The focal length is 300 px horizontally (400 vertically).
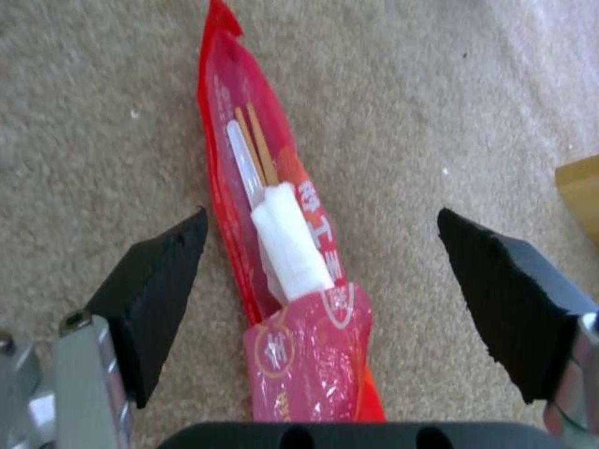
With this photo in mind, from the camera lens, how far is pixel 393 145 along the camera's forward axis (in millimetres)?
254

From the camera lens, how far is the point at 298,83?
0.703 feet

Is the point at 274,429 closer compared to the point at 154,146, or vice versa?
the point at 274,429

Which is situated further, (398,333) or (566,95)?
(566,95)

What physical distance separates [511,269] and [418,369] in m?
0.16

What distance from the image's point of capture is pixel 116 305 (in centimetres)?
7.2

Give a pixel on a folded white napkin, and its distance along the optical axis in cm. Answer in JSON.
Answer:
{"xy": [290, 249], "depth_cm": 15.4}

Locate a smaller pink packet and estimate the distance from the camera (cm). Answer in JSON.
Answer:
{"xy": [309, 362], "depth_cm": 13.9}

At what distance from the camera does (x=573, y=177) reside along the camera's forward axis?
0.41m

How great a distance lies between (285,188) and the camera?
159 mm

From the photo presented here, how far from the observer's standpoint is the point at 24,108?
136mm

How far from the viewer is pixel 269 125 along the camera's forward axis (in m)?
0.17

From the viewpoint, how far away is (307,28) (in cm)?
22.6

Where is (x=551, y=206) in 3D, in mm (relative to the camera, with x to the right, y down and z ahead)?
(334, -15, 402)

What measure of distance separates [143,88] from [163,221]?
0.182 feet

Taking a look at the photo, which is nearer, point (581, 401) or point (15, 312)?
point (581, 401)

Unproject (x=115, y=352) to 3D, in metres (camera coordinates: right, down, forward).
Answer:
(-0.043, 0.023, 0.071)

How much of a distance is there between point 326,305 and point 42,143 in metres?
0.14

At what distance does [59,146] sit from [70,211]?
2.4cm
